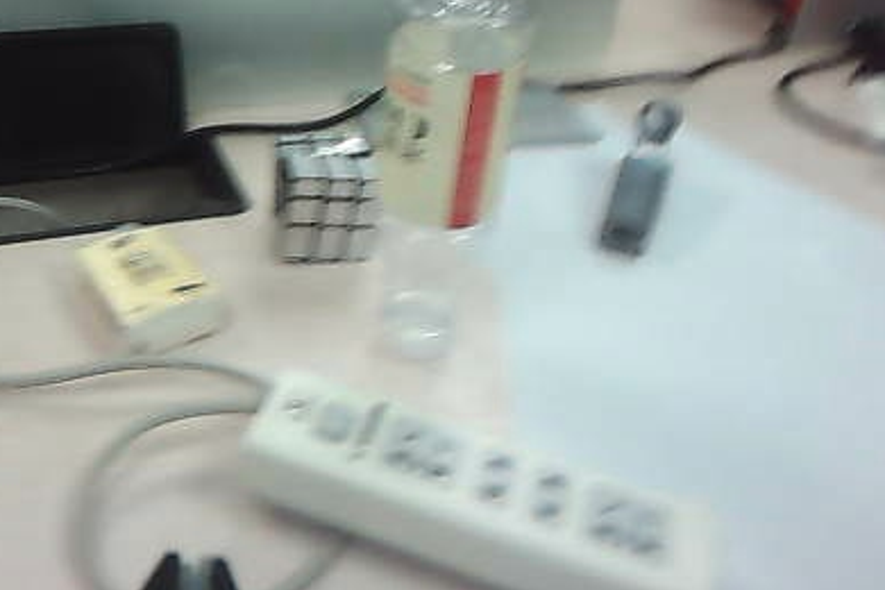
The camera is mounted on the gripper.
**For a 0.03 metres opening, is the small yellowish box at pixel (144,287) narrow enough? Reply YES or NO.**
NO

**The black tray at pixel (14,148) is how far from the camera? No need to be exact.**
It's roughly 70 centimetres from the lens.

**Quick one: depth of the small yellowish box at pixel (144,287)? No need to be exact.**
Looks like 55 centimetres.

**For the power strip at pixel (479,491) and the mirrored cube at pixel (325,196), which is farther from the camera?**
The mirrored cube is the more distant one.

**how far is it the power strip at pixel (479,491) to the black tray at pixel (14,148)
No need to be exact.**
41 centimetres

